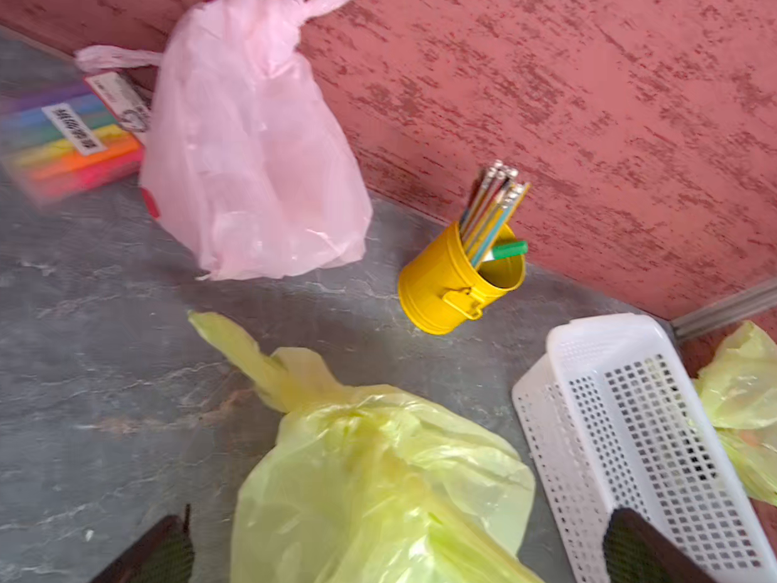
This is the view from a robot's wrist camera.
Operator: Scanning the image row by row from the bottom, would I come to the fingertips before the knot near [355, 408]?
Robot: yes
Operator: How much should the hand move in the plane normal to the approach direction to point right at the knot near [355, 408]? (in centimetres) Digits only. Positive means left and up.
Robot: [2.5, -8.0]
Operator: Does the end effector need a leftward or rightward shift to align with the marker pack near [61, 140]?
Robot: left
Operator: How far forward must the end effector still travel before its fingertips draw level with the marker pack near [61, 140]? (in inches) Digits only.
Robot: 12.0
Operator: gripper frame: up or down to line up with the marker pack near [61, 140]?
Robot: up
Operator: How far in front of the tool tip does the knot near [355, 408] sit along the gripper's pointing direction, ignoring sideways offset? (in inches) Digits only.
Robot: 5.1
